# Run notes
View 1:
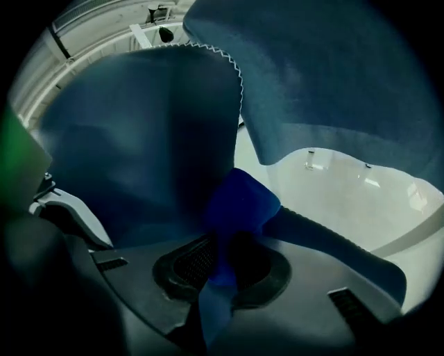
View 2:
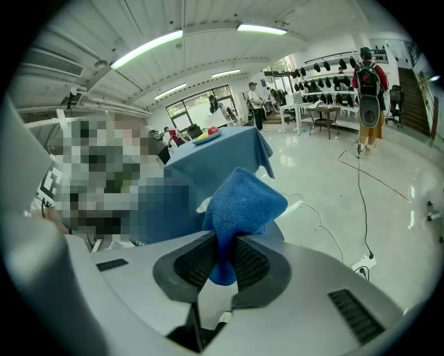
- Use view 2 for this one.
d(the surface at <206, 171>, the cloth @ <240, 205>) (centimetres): 52.4
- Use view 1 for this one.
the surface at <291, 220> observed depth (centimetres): 15.0
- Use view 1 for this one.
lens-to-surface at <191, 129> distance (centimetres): 11.9
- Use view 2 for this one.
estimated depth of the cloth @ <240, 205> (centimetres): 10.7
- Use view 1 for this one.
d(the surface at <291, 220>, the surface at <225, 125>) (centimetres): 18.3
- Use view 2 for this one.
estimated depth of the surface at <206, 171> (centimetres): 61.3
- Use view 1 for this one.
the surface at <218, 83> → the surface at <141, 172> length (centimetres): 14.6
